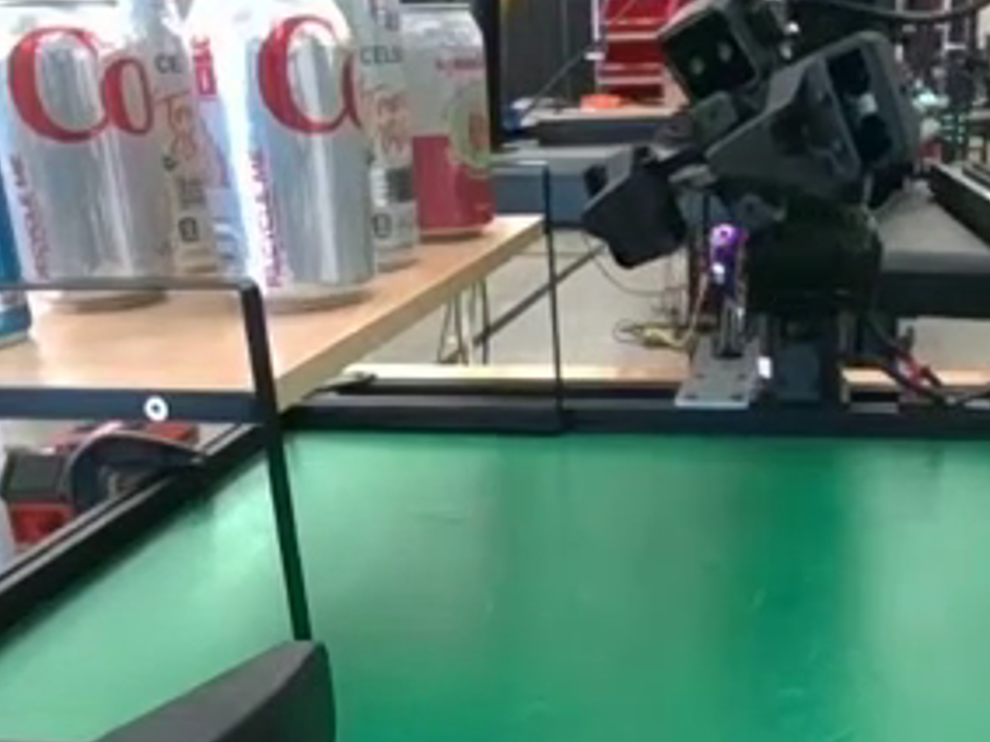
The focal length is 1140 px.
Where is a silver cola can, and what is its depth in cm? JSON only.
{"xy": [271, 36], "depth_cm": 42.2}
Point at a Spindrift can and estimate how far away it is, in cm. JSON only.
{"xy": [449, 103], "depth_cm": 58.8}
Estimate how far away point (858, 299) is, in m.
0.736
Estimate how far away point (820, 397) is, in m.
0.747
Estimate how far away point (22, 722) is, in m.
0.447
